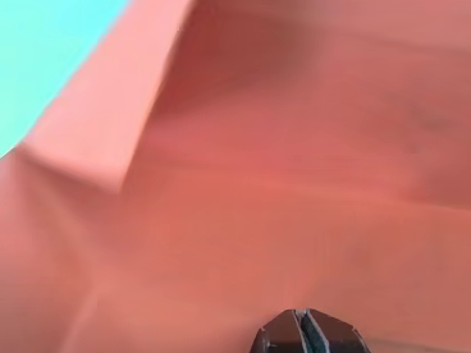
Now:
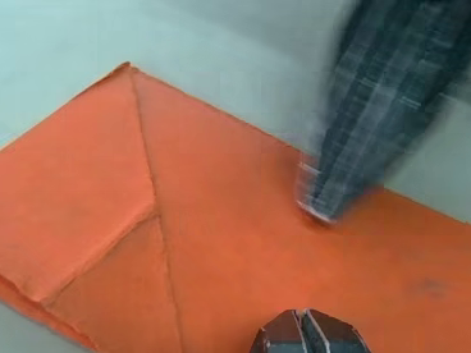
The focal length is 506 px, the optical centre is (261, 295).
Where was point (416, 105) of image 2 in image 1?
moved
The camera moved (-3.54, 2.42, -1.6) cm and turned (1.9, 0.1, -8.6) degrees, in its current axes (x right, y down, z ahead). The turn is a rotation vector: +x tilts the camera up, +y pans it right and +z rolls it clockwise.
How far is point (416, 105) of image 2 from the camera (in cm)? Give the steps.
Match in image 1: it moved, so can't triangulate
Depth by eye ≈ 10.6 cm
